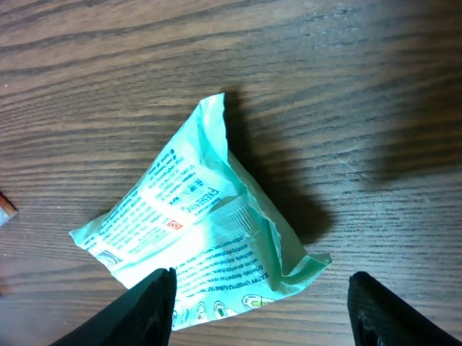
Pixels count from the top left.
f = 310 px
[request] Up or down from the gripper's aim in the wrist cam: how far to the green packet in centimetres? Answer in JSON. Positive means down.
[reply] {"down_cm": -0.3}
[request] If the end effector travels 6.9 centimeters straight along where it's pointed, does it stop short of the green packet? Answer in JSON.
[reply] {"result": false}
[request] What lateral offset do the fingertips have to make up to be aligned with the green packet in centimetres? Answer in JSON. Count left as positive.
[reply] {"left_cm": 2.6}
